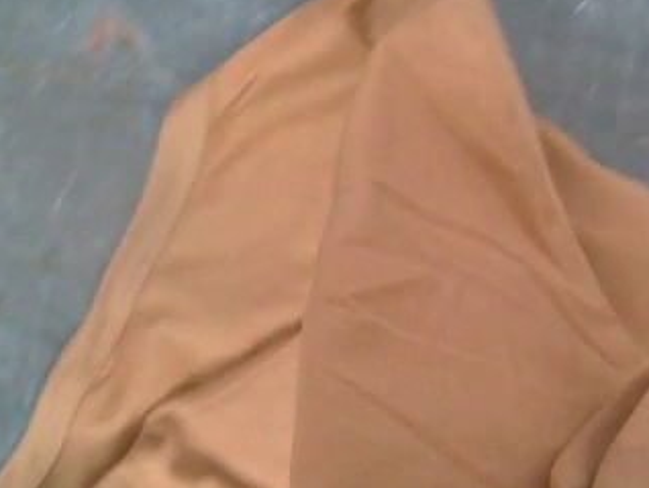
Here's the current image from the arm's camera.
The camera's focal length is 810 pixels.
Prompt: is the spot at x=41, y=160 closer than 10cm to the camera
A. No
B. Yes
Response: A. No

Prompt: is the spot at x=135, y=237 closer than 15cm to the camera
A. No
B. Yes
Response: A. No

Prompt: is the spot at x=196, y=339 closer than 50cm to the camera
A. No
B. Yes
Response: B. Yes

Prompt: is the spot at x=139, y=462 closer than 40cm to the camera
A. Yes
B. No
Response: A. Yes

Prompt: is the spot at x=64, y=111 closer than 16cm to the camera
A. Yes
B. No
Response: B. No

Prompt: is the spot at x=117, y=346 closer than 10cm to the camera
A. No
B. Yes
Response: A. No

